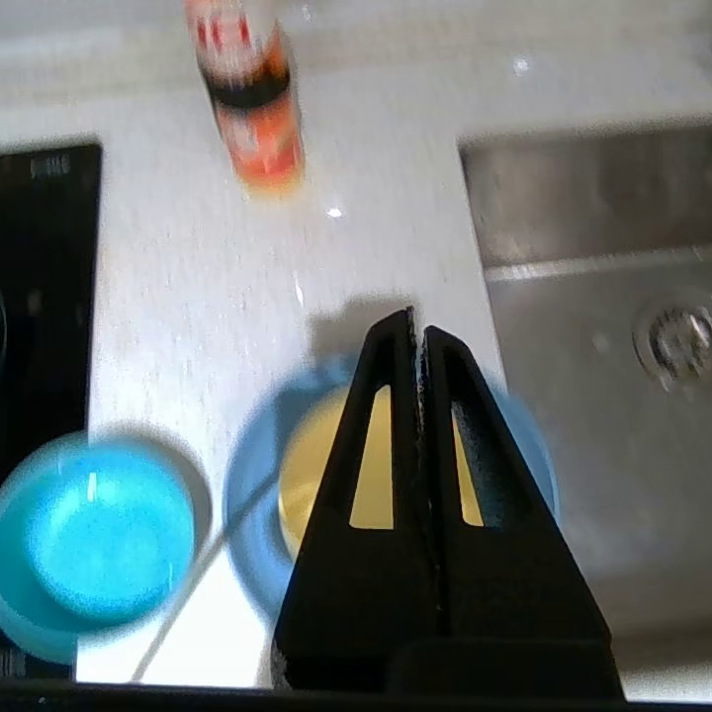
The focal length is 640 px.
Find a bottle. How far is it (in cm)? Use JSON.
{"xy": [261, 159], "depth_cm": 43.2}
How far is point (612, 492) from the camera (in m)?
0.607
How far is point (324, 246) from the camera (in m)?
0.459
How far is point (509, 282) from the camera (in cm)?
69.0
